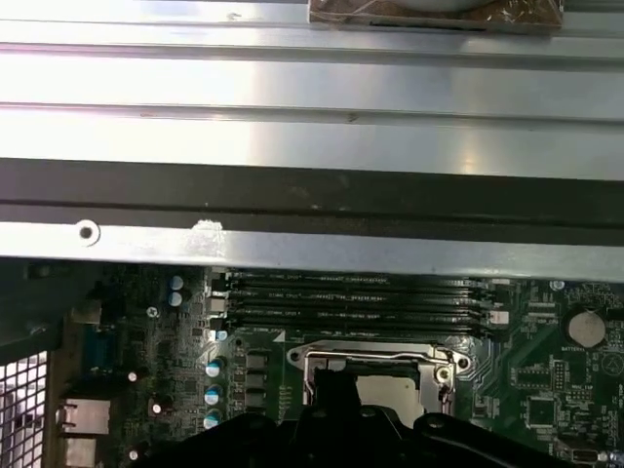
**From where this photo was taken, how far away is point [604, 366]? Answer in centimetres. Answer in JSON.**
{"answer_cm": 21}

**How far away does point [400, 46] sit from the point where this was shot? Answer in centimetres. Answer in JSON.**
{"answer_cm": 25}

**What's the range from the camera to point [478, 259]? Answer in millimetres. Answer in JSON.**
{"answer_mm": 71}

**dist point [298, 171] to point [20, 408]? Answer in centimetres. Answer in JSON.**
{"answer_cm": 18}

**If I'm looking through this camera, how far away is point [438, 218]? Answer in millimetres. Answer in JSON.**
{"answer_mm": 70}

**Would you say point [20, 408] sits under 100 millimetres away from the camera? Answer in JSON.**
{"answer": false}

